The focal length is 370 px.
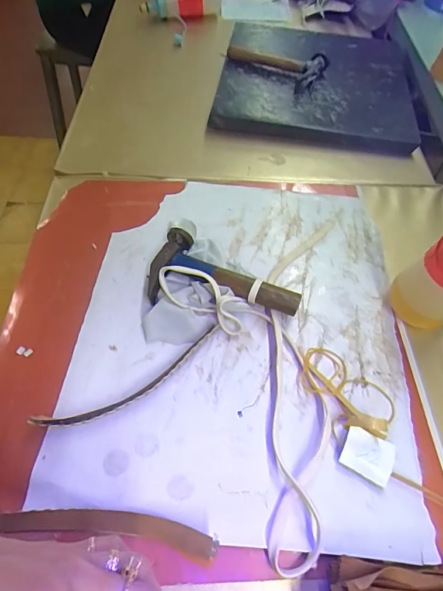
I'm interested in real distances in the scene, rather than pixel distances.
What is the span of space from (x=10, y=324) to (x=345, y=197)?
1.370ft

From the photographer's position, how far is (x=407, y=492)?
305mm

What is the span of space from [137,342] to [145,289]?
5.9 cm

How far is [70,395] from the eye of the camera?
1.082 feet

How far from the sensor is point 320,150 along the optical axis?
0.526m

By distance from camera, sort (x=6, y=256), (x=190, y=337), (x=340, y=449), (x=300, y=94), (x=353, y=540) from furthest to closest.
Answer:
1. (x=6, y=256)
2. (x=300, y=94)
3. (x=190, y=337)
4. (x=340, y=449)
5. (x=353, y=540)

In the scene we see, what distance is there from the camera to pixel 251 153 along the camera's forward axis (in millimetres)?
520

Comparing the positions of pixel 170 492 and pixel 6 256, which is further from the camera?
pixel 6 256

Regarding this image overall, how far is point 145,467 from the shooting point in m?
0.301

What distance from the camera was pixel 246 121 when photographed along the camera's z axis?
1.752 feet

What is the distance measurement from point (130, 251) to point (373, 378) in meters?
0.290

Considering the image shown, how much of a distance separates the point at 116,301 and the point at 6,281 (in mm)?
1009

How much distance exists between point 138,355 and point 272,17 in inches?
30.58

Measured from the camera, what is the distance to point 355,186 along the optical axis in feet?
1.603

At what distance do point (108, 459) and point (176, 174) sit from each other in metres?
0.356

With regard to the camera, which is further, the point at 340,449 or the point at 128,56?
the point at 128,56

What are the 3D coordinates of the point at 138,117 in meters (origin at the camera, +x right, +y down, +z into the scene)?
(-0.127, -0.273, 0.562)

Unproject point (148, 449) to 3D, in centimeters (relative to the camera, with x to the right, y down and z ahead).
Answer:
(-6.2, 13.0, 30.9)

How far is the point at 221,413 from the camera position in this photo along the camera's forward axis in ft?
1.082

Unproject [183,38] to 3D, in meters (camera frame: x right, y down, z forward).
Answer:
(-0.070, -0.467, 0.665)

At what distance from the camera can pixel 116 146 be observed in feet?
1.900

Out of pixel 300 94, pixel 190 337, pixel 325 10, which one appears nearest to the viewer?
pixel 190 337
